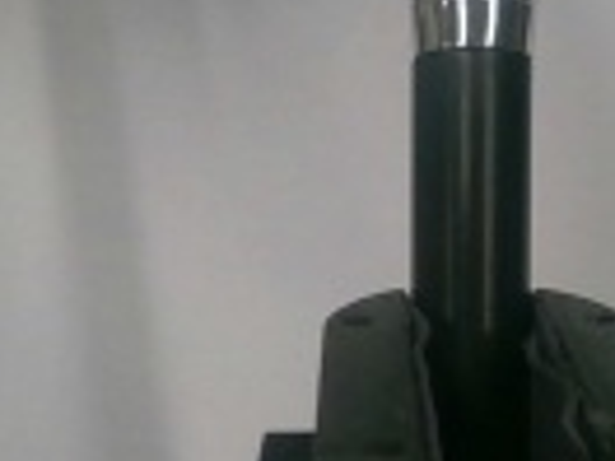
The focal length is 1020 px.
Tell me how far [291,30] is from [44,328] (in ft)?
0.33

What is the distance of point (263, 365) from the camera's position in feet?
0.73

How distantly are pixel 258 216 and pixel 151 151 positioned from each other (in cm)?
3.3

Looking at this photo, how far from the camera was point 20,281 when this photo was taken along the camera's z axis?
0.24 metres

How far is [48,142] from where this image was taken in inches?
10.07

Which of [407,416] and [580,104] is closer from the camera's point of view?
[407,416]

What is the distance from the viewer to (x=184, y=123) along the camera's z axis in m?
0.26

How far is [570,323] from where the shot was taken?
87 mm

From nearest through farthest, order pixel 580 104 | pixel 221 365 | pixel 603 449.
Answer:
pixel 603 449 → pixel 221 365 → pixel 580 104

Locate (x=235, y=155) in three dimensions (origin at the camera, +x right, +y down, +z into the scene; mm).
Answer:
(-17, -18, 251)

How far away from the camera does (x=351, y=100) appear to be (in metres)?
0.26

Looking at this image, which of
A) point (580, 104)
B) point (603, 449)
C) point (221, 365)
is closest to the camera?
point (603, 449)

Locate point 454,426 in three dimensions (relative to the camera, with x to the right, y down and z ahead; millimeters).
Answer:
(13, 17, 86)

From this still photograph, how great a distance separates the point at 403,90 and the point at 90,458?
11.7 cm

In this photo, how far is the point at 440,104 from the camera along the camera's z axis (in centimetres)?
8.4

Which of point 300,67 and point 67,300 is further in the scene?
point 300,67

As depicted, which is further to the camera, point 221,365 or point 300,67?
point 300,67

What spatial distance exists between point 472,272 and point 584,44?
0.632 feet

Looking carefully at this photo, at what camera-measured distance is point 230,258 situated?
237mm

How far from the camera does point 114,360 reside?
0.744ft

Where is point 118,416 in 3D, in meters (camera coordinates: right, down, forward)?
(-0.040, 0.041, 0.220)

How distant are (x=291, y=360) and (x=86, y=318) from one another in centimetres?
4.8

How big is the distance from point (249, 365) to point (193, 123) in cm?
6.7
